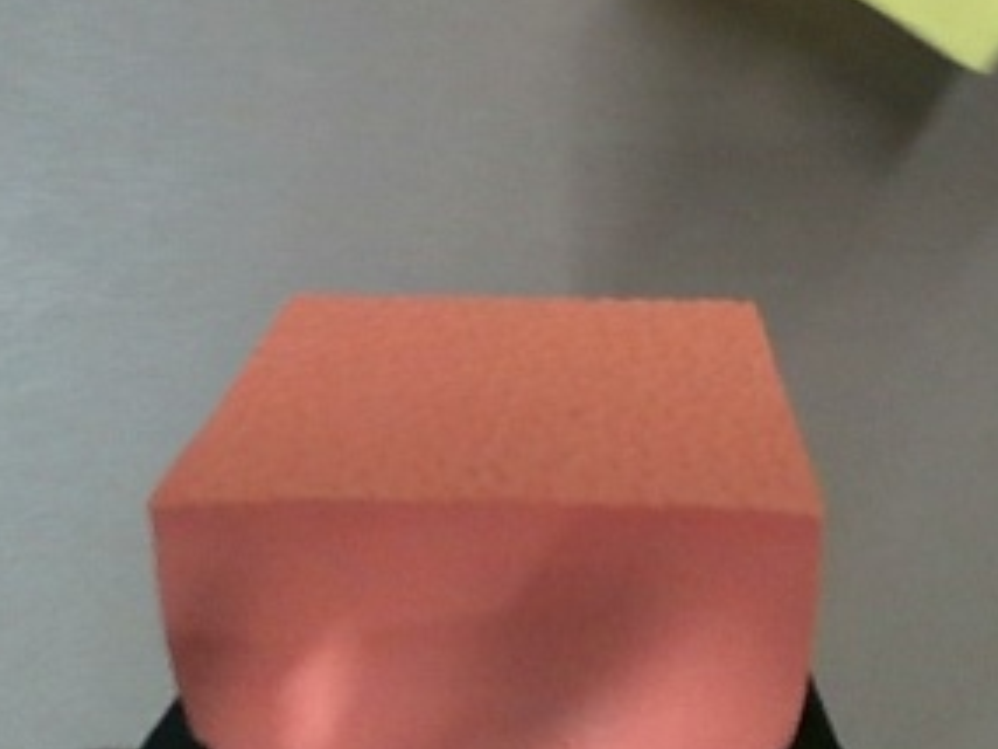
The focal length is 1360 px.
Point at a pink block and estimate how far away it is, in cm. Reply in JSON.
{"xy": [488, 547], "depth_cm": 12.0}
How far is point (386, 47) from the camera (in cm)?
24.6
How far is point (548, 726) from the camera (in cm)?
12.4
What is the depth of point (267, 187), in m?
0.253
